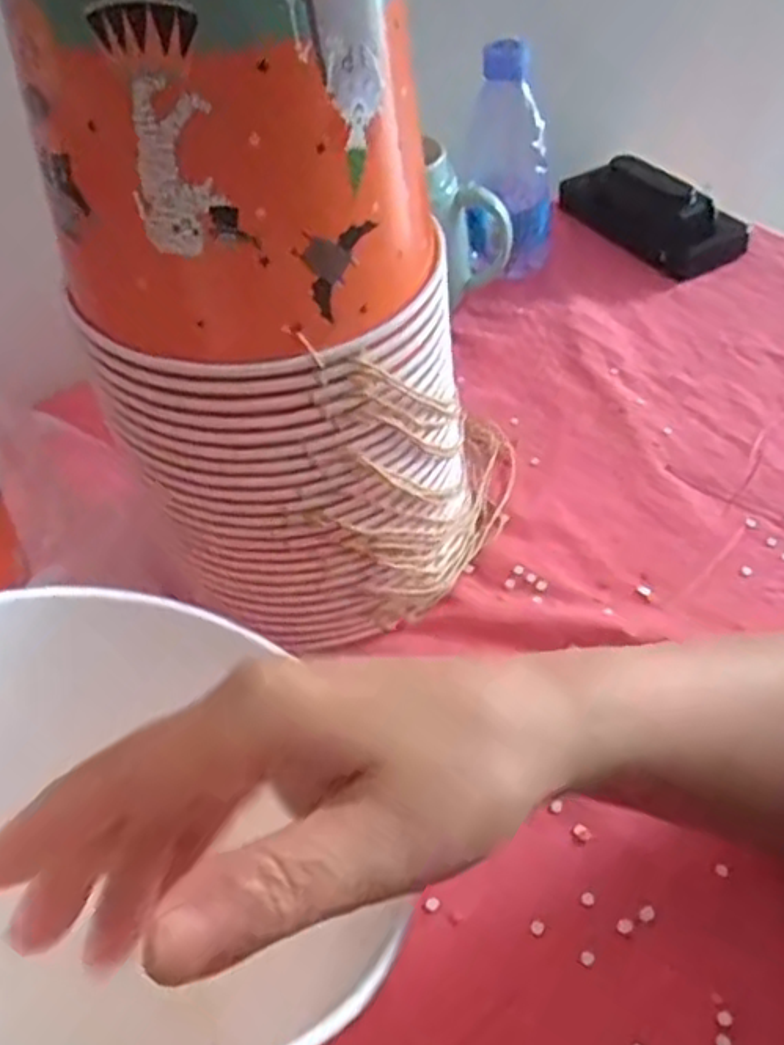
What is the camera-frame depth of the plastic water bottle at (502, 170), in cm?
64.0
